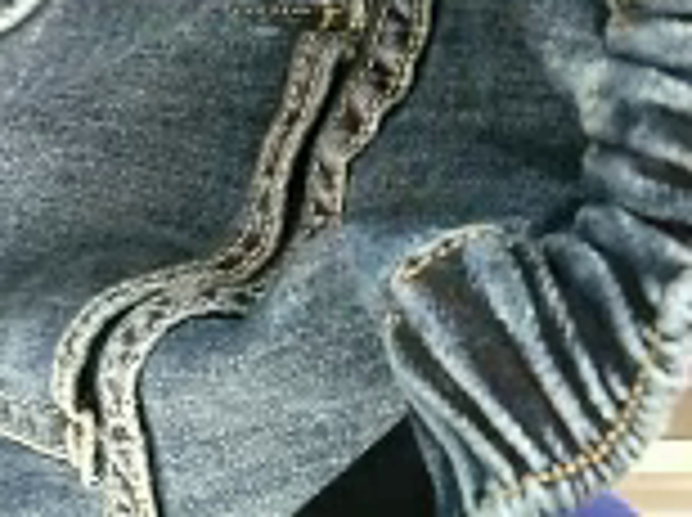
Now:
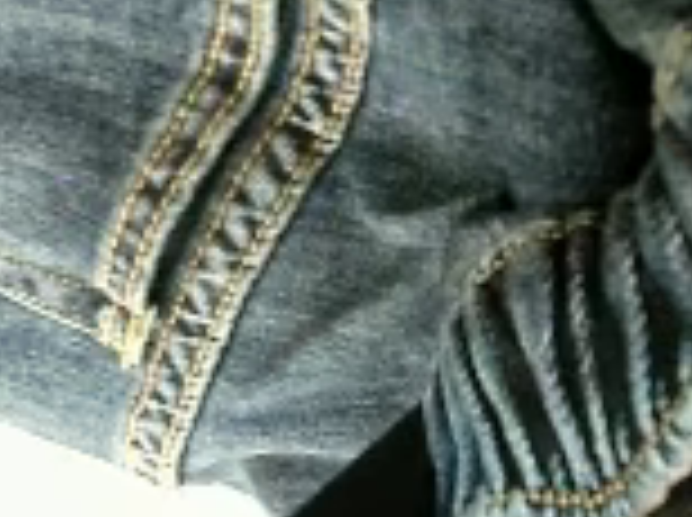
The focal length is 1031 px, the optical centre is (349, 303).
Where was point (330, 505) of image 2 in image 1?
on the gripper
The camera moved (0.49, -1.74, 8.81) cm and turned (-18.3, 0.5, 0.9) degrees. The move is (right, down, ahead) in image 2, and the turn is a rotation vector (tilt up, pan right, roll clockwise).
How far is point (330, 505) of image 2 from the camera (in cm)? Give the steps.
In image 1: it moves with the camera, so can't triangulate
Depth by eye ~ 12.1 cm
